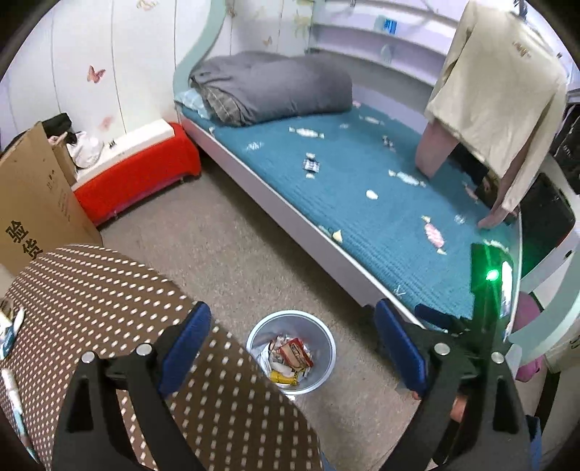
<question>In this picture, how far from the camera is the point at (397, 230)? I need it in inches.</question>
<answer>24.5</answer>
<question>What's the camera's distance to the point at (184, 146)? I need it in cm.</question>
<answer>109.1</answer>
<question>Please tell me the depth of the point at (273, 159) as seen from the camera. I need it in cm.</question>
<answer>79.4</answer>
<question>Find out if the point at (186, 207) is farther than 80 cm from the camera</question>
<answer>yes</answer>
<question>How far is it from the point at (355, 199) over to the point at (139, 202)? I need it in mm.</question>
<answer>1284</answer>
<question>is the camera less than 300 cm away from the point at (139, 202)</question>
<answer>yes</answer>
